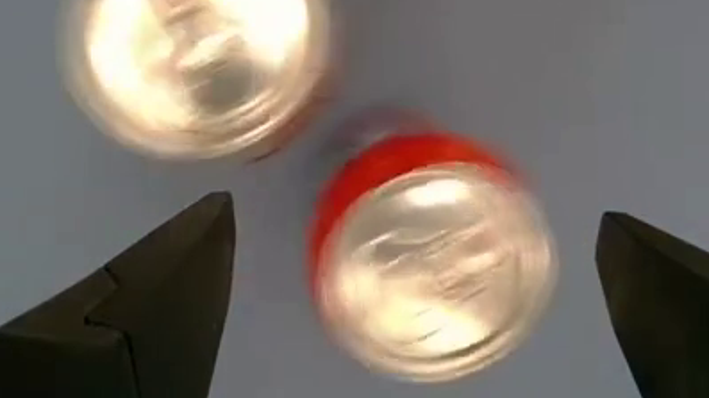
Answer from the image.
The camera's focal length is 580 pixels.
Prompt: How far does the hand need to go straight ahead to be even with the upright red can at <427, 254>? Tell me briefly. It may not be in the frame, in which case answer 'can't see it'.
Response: 29 millimeters from the fingertips.

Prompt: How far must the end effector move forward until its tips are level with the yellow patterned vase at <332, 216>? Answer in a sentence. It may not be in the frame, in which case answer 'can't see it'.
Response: can't see it

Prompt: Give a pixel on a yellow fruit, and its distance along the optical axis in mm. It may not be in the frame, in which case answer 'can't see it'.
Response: can't see it

